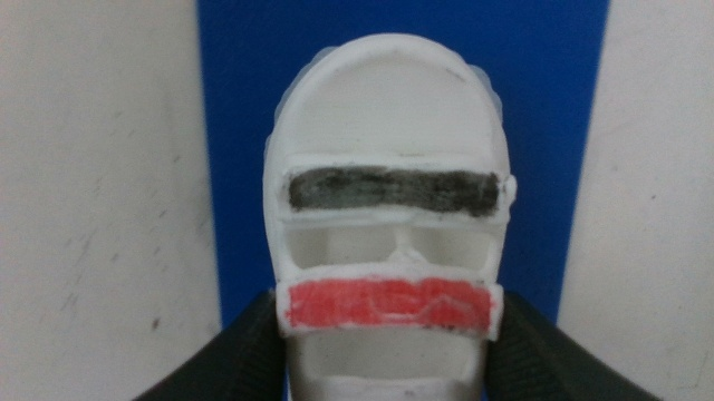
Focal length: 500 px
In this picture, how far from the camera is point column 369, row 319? around 3.7 inches
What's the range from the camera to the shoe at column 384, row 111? around 3.9 inches
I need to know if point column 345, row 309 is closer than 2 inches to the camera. no
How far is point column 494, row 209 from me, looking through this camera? around 4.0 inches
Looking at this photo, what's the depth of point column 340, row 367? around 3.8 inches
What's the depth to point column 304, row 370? around 3.9 inches
